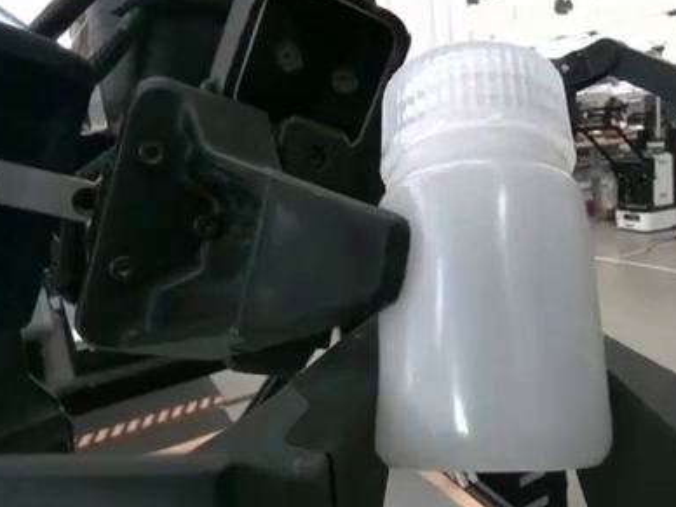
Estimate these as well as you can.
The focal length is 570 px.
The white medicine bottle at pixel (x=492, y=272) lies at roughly 7.4 centimetres from the camera.
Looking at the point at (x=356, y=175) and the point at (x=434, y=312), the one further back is the point at (x=356, y=175).
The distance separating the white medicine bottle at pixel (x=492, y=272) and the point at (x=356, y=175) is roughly 9.7 centimetres.
